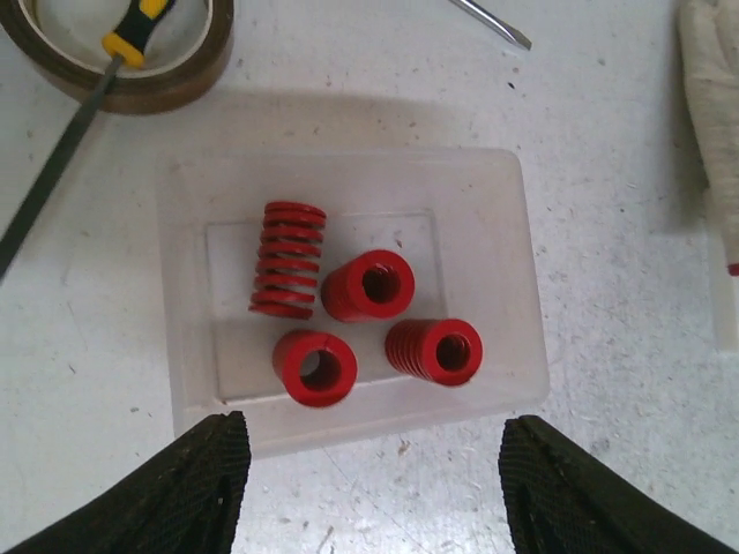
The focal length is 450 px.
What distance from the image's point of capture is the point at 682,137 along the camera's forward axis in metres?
0.318

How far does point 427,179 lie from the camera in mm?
246

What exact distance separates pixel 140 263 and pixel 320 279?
0.280ft

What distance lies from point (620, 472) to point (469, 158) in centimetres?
22.0

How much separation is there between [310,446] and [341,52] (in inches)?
8.33

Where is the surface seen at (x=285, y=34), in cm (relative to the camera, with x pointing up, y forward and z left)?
(13.4, 24.1, 4.9)

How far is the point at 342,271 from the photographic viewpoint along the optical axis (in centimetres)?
19.7

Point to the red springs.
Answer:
(367, 284)

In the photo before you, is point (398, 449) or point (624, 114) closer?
point (398, 449)

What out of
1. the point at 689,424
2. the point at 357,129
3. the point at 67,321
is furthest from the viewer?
the point at 689,424

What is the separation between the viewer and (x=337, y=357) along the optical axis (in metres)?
0.179

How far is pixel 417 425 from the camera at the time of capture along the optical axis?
239 mm

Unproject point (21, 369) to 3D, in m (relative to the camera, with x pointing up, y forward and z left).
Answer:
(-0.038, 0.193, 0.154)

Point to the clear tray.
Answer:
(514, 231)

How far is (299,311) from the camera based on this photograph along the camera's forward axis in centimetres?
20.0

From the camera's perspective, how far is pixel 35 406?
0.193 meters

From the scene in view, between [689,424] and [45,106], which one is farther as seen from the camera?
[689,424]

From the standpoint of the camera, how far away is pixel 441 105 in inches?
10.40

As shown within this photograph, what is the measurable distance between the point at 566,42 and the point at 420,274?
0.191m
